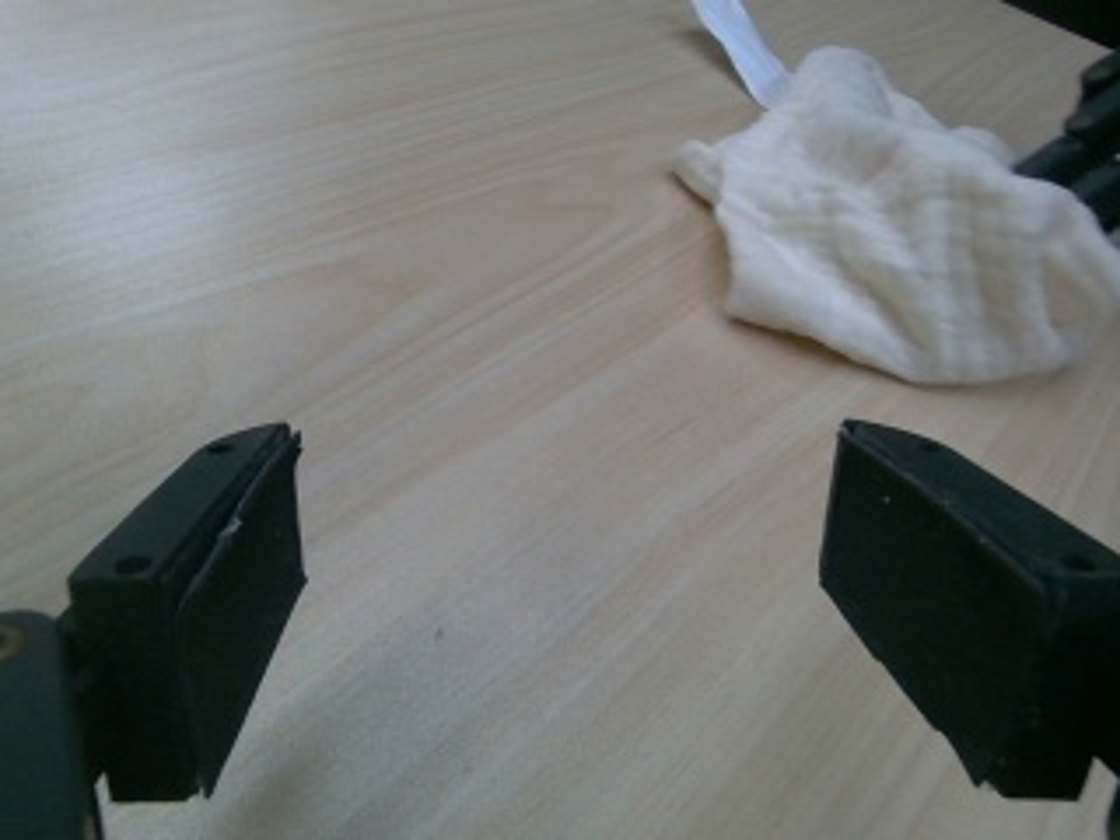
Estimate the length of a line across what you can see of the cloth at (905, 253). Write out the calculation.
Physical size ≈ 12.9 cm
Opposite edges: (722, 137), (1070, 359)
Size in pixels = sqrt((1070 - 722)^2 + (359 - 137)^2) = 413 px
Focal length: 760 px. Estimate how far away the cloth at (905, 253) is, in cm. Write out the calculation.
Depth = focal length * physical size / size in pixels = 760 * 12.9 / 413 = 23.7 cm
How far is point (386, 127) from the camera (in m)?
0.255
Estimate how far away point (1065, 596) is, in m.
0.062
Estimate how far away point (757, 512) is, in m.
0.179
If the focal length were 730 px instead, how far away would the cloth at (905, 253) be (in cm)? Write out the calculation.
Depth = focal length * physical size / size in pixels = 730 * 12.9 / 413 = 22.8 cm
